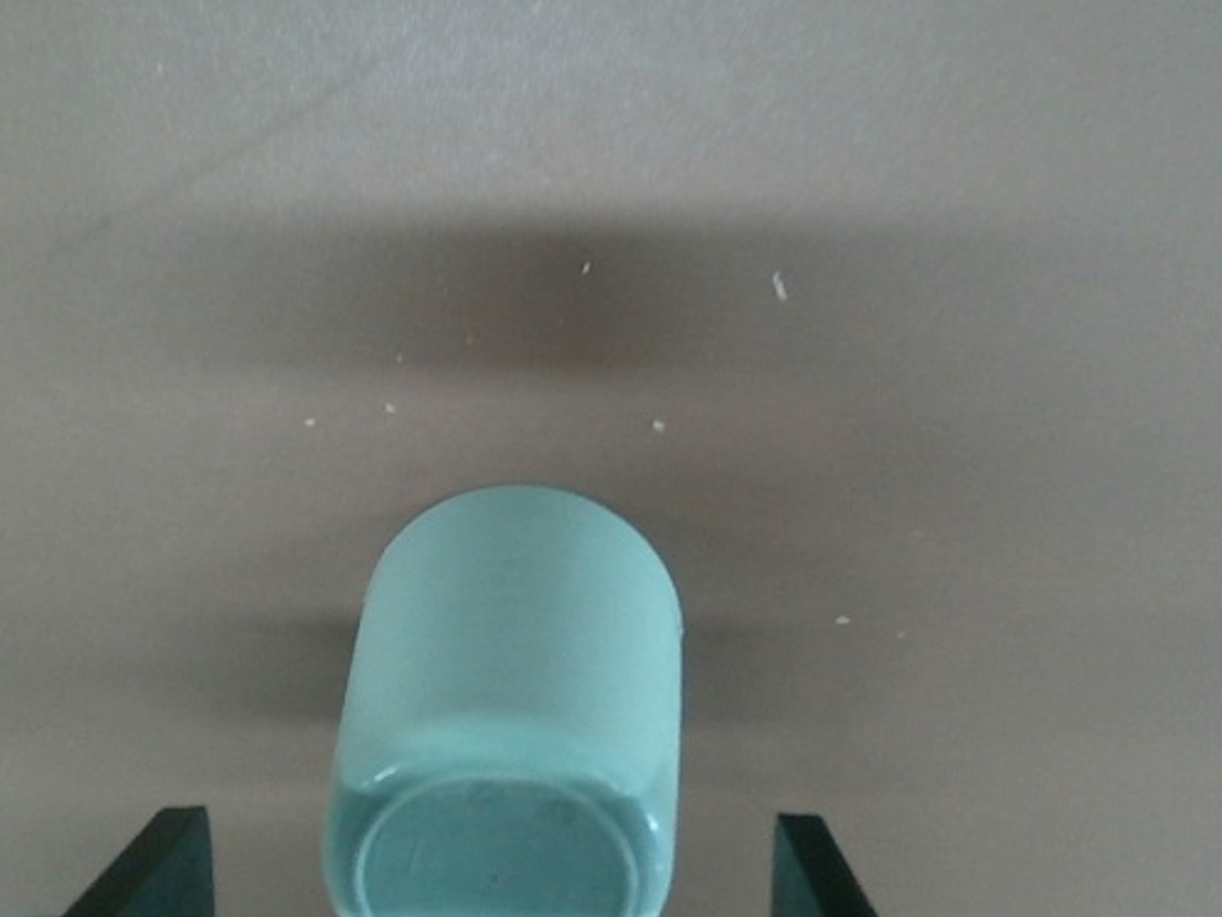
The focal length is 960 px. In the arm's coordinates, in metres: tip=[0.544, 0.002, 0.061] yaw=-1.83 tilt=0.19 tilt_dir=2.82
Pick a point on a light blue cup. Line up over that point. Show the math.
Light blue cup: at (506, 755)
Where the gripper would land: (502, 836)
Gap right in the picture ≈ 0.003 m
Gap up in the picture ≈ 0.029 m
Picture right, in the arm's axes = (cos(yaw), sin(yaw)) = (cos(-1.83), sin(-1.83)) = (-0.256, -0.967)
Picture up, in the arm's axes = (-sin(yaw), cos(yaw)) = (0.967, -0.256)
Move = gap right × picture right + gap up × picture up = 0.003 × (-0.256, -0.967) + 0.029 × (0.967, -0.256) = (0.027, -0.010) m
New position = tip + move = (0.544, 0.002) + (0.027, -0.010) = (0.571, -0.008) m
Length of the move = √(0.027² + (-0.010)²) = 0.029 m
Lined up already (within 0.02 m)? 0.029 ≥ 0.02, so no
